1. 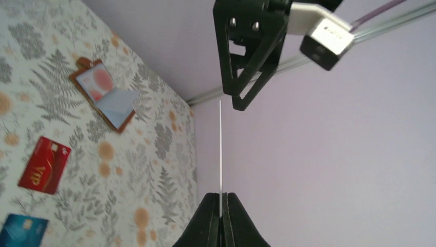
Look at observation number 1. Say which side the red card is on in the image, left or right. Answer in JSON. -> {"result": "left"}
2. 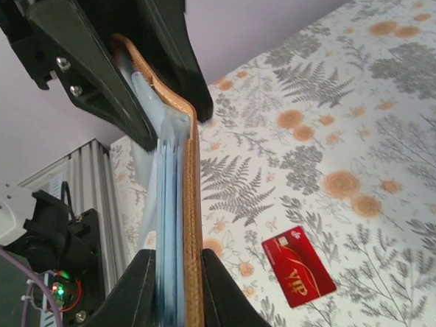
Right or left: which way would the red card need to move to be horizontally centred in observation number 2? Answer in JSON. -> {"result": "left"}
